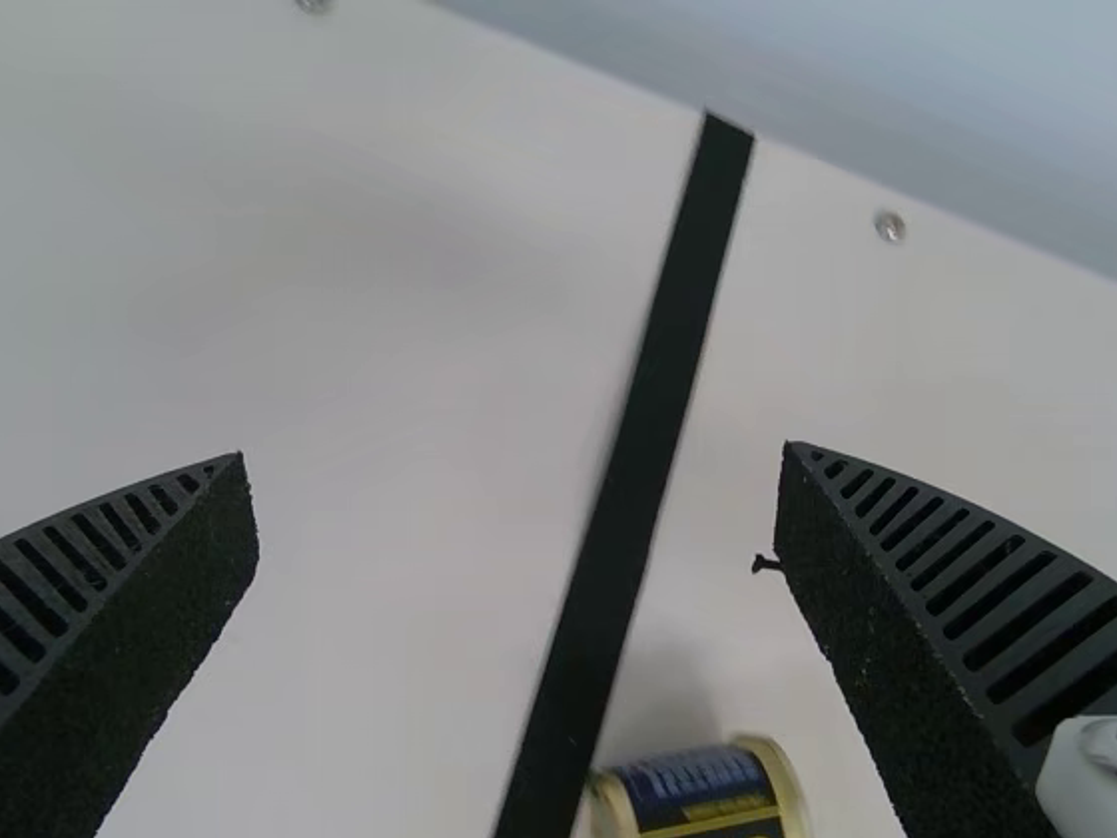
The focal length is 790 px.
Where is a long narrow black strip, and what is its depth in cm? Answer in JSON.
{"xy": [555, 753], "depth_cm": 24.5}
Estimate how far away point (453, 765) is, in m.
0.239
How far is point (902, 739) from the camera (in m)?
0.084
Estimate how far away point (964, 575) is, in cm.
8.5
